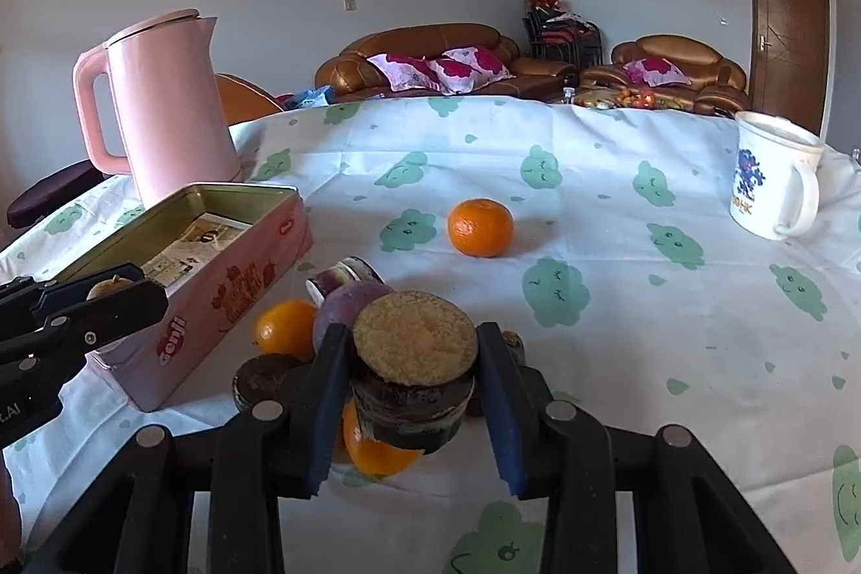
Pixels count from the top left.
The orange near 479,224 — depth?
10.7in

The orange near 479,224 — how wide is it in reality?
1.8in

What is the depth value of the pink kettle near 156,62?
13.3in

